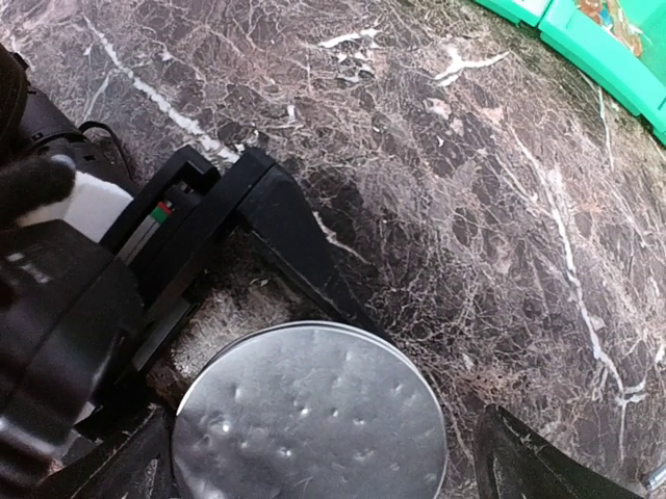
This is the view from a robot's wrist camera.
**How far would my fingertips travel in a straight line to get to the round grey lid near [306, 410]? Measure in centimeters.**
About 1.0 centimeters from the round grey lid near [306, 410].

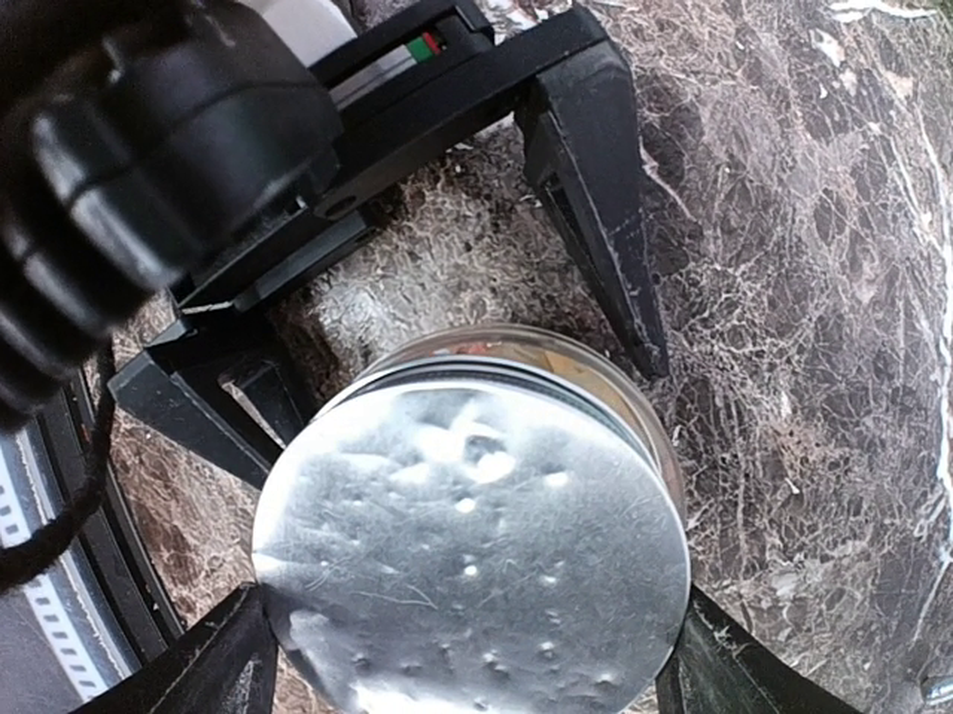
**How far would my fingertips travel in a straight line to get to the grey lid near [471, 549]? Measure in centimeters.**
About 2.3 centimeters from the grey lid near [471, 549].

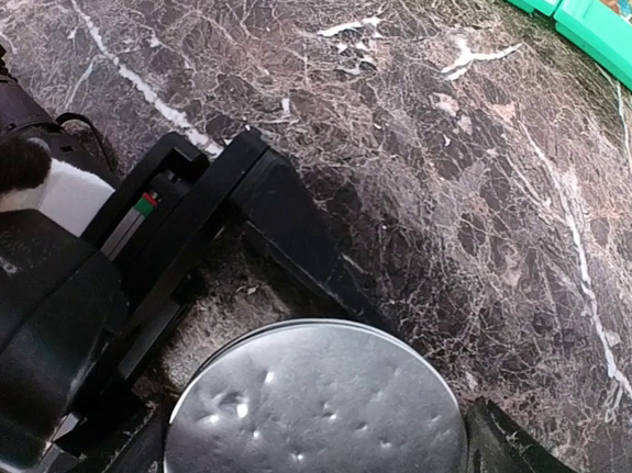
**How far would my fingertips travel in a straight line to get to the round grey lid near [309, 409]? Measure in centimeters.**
About 1.5 centimeters from the round grey lid near [309, 409].

